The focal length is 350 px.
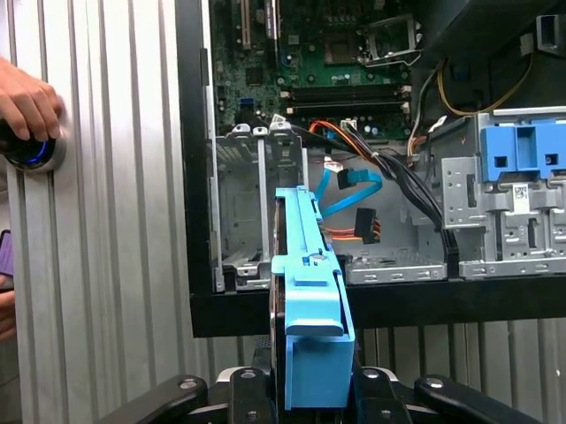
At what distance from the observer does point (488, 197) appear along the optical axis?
0.30 meters

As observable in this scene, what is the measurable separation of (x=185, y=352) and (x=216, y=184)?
0.28 meters

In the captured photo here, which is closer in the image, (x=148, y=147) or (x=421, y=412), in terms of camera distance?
(x=421, y=412)

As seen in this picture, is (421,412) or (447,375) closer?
(421,412)

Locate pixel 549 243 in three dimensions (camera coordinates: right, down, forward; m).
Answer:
(0.230, 0.023, 0.297)

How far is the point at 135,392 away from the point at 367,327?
34.7cm

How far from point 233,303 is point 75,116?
0.36 meters

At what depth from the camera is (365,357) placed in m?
0.46

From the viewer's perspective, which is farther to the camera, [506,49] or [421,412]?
[506,49]

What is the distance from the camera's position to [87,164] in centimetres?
46.1

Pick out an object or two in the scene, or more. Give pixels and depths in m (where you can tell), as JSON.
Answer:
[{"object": "computer case", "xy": [264, 306]}, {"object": "slatted desk", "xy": [116, 265], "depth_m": 0.463}, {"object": "empty grey drive cage", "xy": [247, 202], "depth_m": 0.456}, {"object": "motherboard", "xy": [345, 63], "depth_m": 0.441}, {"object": "blue latch", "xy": [522, 158], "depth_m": 0.293}]

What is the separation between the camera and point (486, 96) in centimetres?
45.0

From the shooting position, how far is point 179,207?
0.46m

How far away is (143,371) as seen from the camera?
1.513ft

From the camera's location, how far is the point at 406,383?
0.46 meters

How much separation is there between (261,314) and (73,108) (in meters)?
0.38

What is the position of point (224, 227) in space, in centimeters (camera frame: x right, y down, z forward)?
(-7.3, 1.5, 45.5)

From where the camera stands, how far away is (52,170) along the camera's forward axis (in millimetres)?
462
